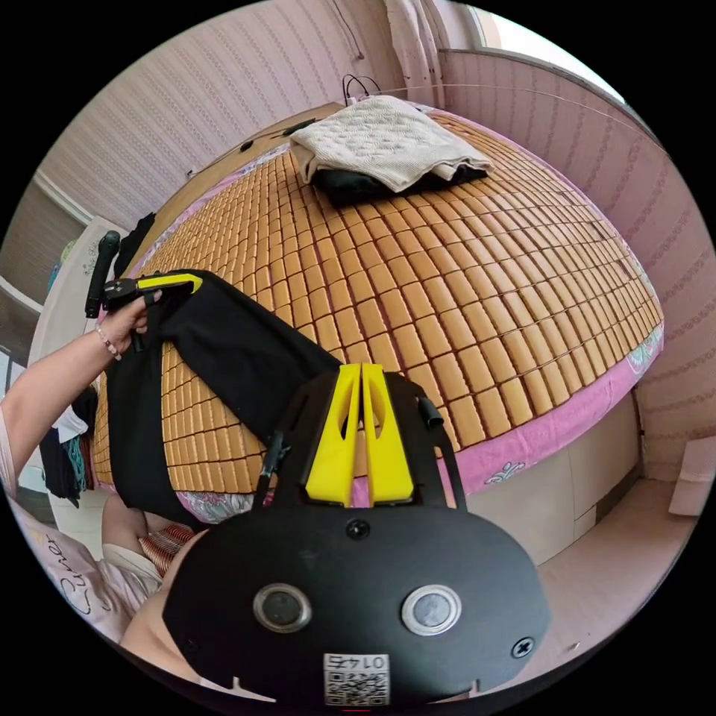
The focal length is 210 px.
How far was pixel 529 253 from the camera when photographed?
0.713 feet

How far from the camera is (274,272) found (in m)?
0.312

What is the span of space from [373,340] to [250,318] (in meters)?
0.199

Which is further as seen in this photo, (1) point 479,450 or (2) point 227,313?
(2) point 227,313

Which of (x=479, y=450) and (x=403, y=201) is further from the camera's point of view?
(x=403, y=201)

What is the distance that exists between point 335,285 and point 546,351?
282 mm

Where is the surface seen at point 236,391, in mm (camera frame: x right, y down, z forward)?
(-178, 39, 270)

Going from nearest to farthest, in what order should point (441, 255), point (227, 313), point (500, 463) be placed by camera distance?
point (500, 463)
point (441, 255)
point (227, 313)

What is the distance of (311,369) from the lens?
246mm

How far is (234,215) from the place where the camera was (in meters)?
0.441

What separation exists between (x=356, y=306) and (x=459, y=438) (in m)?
0.192

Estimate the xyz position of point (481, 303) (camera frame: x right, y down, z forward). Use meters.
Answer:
(0.148, -0.072, 0.221)

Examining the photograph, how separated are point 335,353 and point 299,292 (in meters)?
0.117

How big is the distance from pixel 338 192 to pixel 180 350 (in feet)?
1.381

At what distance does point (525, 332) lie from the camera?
0.197 metres

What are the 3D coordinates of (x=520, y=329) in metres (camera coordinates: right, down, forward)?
(0.189, -0.041, 0.200)

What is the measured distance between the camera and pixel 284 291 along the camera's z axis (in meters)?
0.297

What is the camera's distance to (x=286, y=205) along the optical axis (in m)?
0.372

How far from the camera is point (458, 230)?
0.829 feet

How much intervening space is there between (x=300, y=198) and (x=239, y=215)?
0.205m

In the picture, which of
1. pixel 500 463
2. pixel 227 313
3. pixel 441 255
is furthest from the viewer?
pixel 227 313

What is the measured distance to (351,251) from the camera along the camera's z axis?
0.283 metres

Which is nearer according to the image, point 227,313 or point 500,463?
point 500,463
